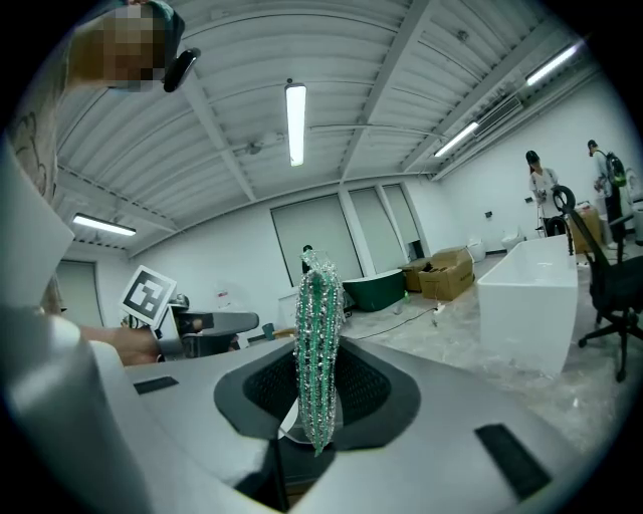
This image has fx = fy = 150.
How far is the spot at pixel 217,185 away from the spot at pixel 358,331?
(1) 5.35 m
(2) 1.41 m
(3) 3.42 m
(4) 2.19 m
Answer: 3
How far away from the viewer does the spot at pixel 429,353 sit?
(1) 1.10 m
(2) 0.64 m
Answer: 1
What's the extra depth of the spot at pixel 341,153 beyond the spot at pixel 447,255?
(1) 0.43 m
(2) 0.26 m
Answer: 1
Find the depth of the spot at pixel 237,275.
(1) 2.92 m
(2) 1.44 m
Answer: 1
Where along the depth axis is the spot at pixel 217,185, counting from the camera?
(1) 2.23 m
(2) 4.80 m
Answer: 1
